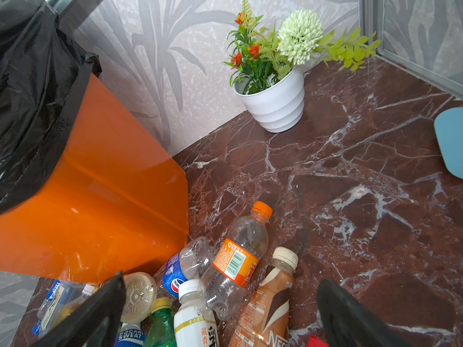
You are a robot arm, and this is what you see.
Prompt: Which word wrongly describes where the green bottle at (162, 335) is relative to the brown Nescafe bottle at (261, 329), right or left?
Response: right

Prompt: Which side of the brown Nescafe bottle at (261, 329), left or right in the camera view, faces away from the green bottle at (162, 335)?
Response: right

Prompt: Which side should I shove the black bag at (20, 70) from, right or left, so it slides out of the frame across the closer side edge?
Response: right

